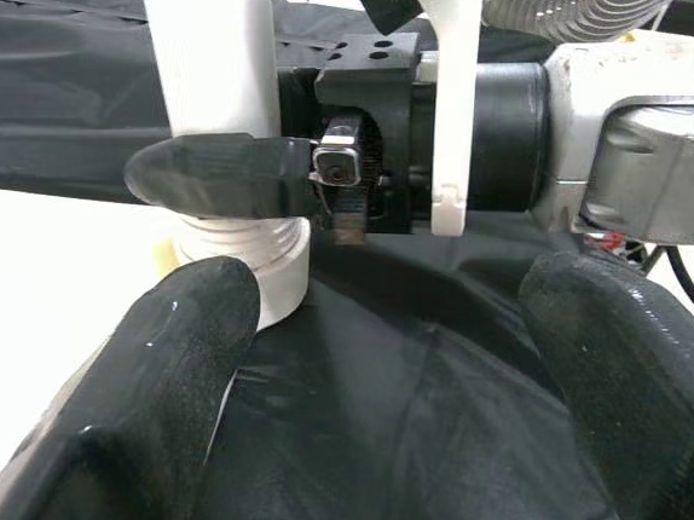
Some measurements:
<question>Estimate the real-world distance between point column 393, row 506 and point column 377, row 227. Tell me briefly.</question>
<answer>Around 83 millimeters, point to point.</answer>
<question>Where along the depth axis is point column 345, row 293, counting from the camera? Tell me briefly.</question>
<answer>205 millimeters or so.</answer>
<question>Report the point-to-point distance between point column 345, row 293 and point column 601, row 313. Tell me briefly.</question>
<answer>Approximately 137 millimeters.</answer>
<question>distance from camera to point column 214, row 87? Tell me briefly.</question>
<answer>It's about 125 millimeters away.</answer>
